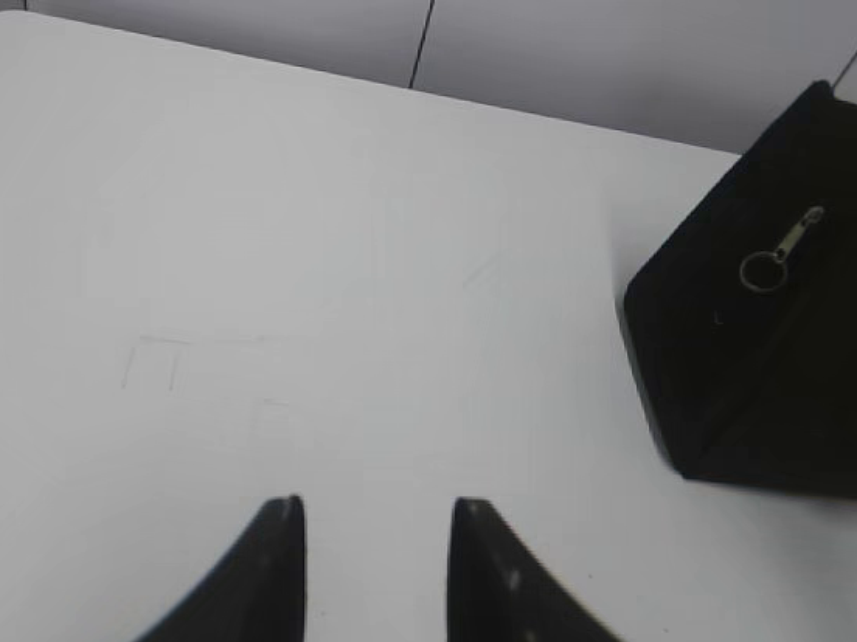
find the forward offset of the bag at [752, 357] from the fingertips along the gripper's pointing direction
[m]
around 0.227 metres
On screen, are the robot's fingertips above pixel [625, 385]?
no
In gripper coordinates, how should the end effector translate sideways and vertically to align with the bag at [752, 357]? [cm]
right 17.2 centimetres, then down 5.3 centimetres
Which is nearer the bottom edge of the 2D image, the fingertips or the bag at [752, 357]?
the fingertips
